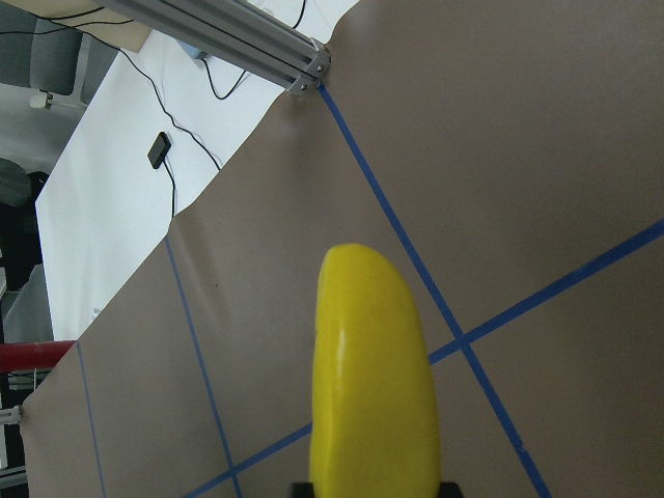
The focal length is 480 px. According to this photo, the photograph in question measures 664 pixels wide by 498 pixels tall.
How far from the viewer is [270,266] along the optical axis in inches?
25.31

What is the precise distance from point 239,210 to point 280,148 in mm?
114

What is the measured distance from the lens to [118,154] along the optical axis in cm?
120.5

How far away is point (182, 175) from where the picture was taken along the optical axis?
39.47 inches

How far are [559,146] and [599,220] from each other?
7.2cm

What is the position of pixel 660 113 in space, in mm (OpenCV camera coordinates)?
(251, -102, 364)

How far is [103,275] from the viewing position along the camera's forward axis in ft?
3.969

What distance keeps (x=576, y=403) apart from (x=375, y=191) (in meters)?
0.284

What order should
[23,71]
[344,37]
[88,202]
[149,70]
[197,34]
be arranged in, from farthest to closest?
[23,71]
[88,202]
[149,70]
[344,37]
[197,34]

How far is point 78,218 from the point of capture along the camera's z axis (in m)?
1.341

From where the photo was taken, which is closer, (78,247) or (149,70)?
(149,70)

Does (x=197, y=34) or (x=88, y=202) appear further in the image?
(x=88, y=202)

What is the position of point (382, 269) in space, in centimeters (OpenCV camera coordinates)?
(1.8, 0.8, 17.1)

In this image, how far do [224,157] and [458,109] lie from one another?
1.782ft

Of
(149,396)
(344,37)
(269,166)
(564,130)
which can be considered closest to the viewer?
(564,130)

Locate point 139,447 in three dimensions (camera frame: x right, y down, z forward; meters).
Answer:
(-0.334, 0.348, 0.829)

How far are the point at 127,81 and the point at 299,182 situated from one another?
826 mm

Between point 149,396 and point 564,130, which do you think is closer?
point 564,130

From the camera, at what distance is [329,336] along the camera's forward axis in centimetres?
15.4

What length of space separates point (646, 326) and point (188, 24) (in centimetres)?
49.1

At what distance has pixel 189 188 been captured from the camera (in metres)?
0.981

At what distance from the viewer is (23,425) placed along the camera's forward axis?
1.212 meters

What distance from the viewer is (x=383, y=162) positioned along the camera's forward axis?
0.533 meters
